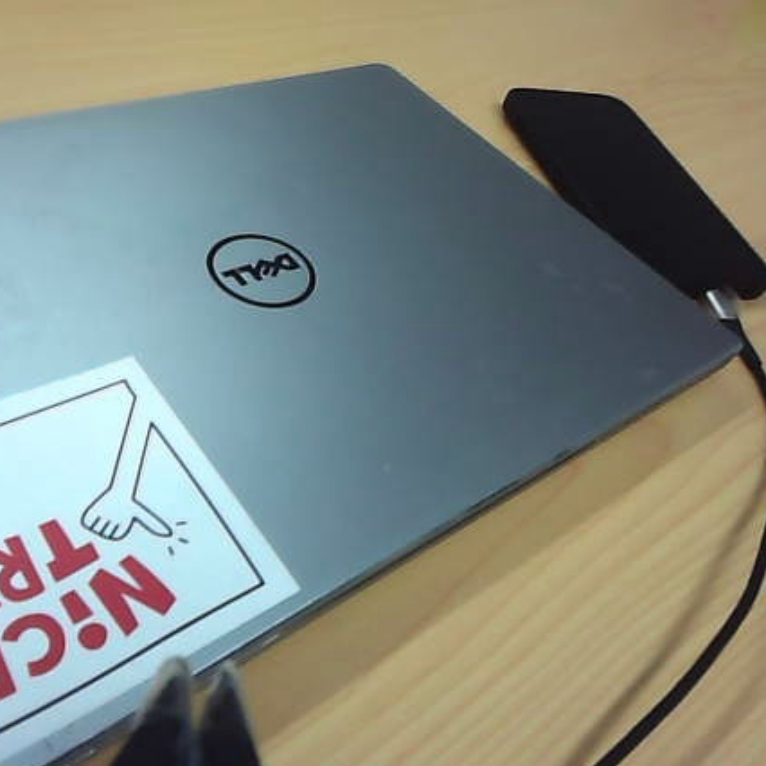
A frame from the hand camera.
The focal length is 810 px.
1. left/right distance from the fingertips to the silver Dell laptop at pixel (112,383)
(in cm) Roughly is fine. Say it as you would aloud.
four centimetres to the left
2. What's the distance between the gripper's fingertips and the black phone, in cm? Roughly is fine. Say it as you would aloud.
forty centimetres
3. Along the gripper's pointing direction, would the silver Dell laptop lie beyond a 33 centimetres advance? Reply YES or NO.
NO
